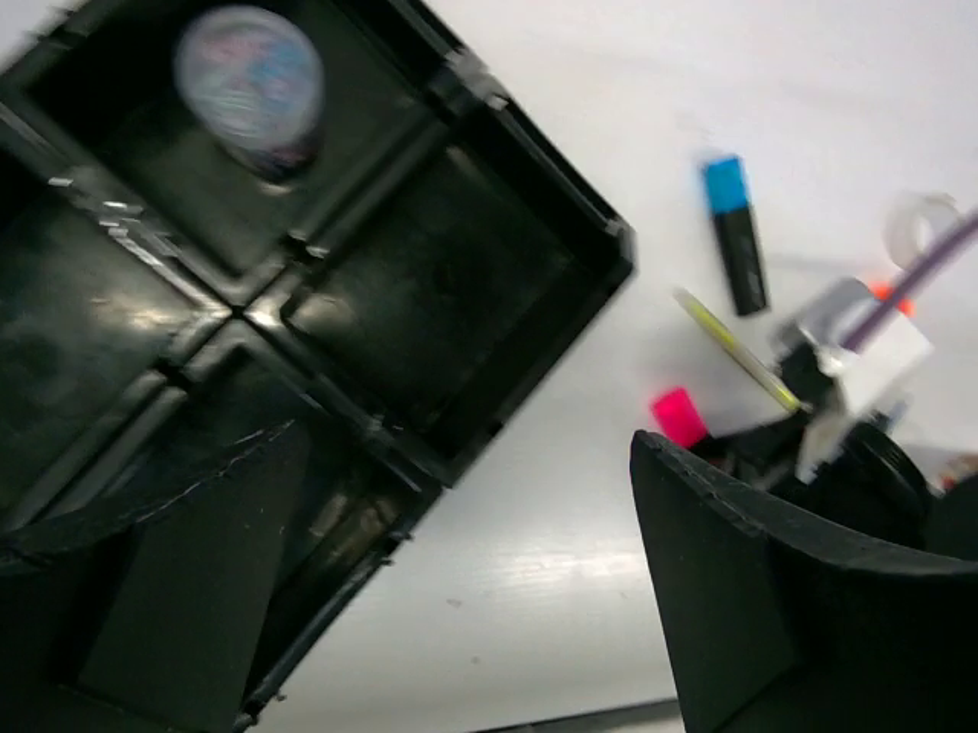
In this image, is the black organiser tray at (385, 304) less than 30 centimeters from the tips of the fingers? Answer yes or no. Yes.
